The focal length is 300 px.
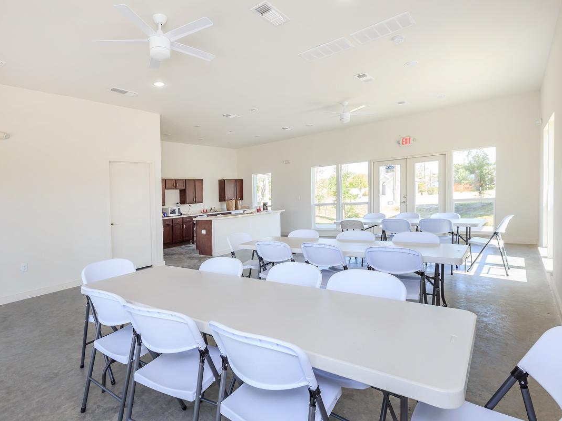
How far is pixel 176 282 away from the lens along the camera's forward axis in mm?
2310

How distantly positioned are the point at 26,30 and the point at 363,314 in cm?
426

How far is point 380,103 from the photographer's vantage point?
6.42 metres

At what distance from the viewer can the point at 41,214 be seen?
4.83 m

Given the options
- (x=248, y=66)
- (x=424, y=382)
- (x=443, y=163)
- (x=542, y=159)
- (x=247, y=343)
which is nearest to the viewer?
(x=424, y=382)

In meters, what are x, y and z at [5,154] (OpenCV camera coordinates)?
(-4.02, -0.82, 4.49)

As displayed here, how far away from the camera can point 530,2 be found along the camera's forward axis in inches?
124

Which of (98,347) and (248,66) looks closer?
(98,347)

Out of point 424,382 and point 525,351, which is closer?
point 424,382

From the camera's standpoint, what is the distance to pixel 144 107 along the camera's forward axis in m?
5.94

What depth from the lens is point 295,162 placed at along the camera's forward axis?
33.2 ft

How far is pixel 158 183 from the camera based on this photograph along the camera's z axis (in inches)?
248

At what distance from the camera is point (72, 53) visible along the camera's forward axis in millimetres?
3737

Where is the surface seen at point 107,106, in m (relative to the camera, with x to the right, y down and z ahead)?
(-3.17, -1.91, 5.55)

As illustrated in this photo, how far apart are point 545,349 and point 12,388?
3446mm

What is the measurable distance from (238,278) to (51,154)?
4.45 metres

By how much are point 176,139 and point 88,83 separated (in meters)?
4.81

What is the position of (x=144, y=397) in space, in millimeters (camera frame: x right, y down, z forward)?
(-986, 1348, 2186)

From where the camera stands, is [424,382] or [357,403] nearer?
[424,382]

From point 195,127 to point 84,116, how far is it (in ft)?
9.58

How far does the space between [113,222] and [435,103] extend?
7214 mm

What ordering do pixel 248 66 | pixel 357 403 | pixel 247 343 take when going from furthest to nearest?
1. pixel 248 66
2. pixel 357 403
3. pixel 247 343

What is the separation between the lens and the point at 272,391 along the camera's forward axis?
143cm
